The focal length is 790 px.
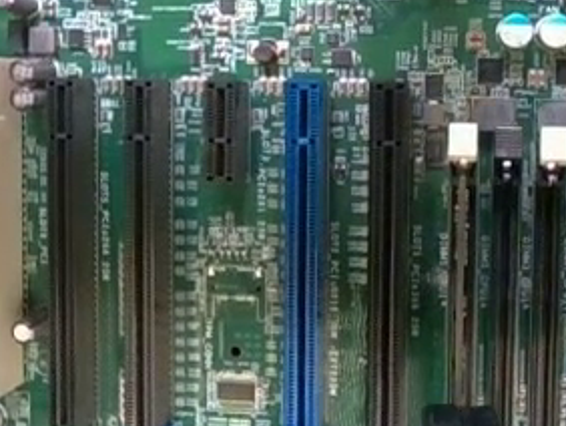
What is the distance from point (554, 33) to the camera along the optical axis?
0.172 metres

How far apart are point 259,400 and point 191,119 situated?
0.244 ft

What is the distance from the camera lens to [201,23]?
0.663 feet

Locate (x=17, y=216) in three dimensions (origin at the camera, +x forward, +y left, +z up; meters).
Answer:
(0.216, 0.068, 0.000)

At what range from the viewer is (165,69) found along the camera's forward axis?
20.6 centimetres

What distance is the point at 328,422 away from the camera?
208 mm

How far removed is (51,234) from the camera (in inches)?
8.30

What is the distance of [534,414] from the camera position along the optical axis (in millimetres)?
192

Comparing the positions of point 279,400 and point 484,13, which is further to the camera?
point 279,400

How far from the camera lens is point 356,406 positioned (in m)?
0.206

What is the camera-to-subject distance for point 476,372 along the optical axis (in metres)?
0.195

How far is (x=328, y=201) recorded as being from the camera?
0.200 m

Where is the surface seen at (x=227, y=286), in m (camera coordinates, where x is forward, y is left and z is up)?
(0.210, 0.013, -0.018)

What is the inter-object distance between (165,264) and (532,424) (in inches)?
3.95

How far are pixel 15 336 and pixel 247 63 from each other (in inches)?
3.53

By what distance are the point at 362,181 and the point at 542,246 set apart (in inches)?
1.85

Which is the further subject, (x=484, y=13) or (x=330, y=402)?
(x=330, y=402)

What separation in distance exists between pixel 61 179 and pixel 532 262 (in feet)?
0.390

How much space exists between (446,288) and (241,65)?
2.99 inches

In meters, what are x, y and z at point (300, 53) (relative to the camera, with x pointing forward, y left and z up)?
(0.196, -0.004, 0.040)
